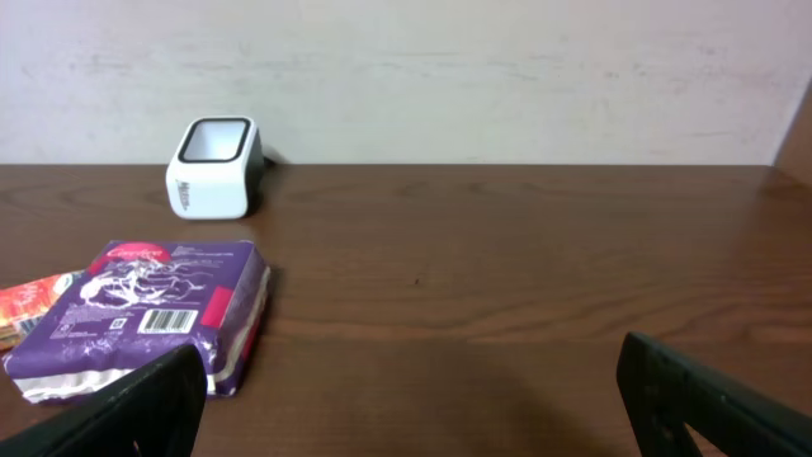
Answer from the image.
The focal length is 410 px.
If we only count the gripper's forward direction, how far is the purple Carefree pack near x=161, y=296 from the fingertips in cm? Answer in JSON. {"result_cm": 15.6}
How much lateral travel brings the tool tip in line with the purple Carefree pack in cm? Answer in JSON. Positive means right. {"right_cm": -16.2}
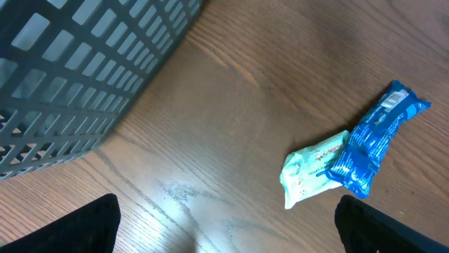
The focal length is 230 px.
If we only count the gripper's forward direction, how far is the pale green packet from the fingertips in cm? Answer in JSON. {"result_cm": 20.5}
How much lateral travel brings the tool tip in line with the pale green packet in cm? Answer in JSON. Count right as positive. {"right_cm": 11.9}
